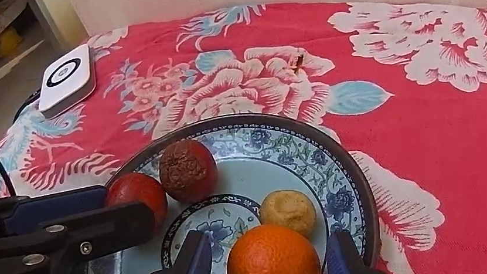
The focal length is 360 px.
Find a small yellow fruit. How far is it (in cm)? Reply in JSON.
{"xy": [288, 214], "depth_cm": 14.2}
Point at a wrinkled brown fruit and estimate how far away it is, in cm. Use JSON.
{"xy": [187, 170], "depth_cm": 16.6}
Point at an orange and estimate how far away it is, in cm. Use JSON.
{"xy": [273, 270], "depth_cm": 11.6}
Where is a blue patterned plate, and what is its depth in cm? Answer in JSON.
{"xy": [347, 188], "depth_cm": 15.9}
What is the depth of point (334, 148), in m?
0.171
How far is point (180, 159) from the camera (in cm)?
16.8
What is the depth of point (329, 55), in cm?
24.5
